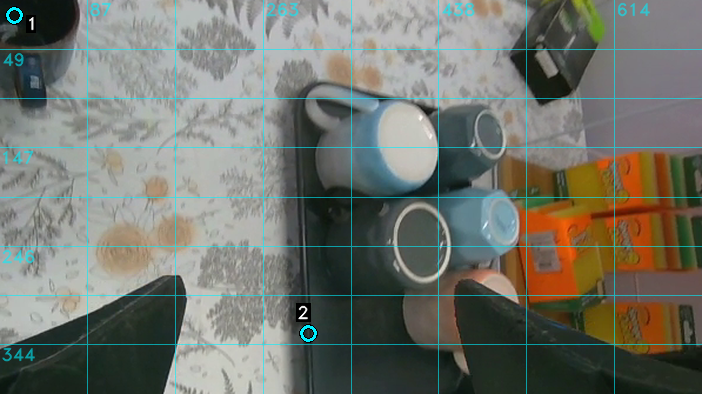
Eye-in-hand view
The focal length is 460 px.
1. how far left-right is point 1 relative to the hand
8.4 inches to the left
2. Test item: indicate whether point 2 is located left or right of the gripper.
left
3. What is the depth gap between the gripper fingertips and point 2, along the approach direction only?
4.3 inches
